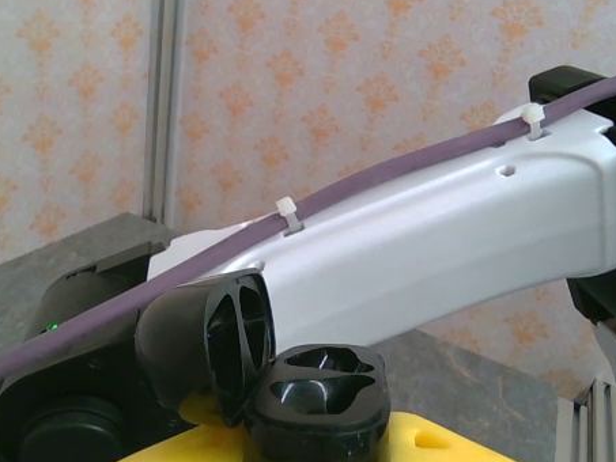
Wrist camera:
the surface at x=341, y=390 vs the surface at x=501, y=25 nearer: The surface at x=341, y=390.
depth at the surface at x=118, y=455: 7 in.
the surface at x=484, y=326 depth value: 29 in.
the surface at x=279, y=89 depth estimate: 31 in.
